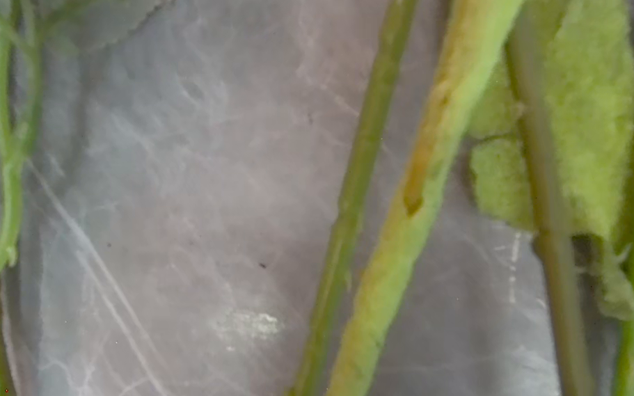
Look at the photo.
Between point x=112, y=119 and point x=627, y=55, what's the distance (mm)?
102 millimetres
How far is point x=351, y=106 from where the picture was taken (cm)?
9.7 centimetres
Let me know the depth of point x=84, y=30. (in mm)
91 millimetres
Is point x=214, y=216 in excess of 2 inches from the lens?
Yes
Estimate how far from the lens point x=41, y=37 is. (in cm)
8.2 centimetres
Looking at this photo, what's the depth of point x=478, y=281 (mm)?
96 millimetres
